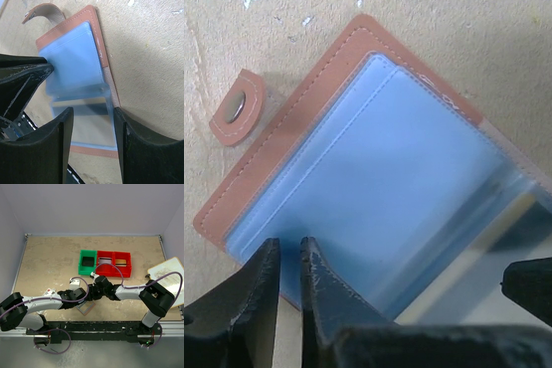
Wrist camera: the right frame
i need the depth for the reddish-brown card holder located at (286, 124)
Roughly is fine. 15 cm.
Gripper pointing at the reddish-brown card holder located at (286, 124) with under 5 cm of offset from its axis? Yep.
